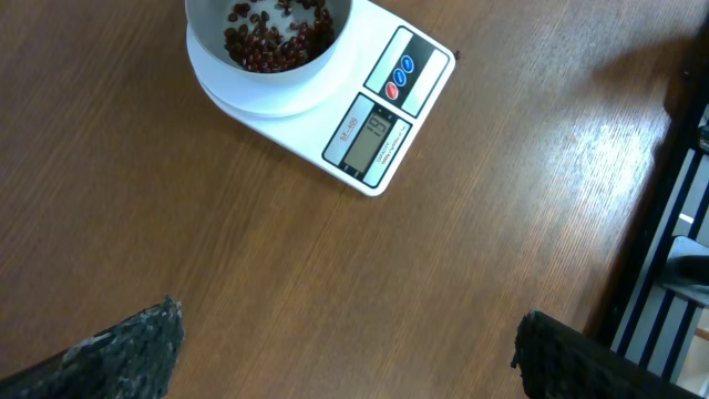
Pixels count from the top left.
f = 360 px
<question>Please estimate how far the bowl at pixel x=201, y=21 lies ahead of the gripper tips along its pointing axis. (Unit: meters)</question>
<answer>0.225 meters ahead.</answer>
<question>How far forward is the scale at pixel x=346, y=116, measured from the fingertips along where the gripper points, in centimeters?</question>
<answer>24.2 centimeters along the approach axis.</answer>
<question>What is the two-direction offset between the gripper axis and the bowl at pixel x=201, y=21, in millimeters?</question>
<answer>You'd move 114 millimeters left and 75 millimeters up.</answer>
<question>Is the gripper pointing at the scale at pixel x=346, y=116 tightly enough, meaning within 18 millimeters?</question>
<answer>yes</answer>
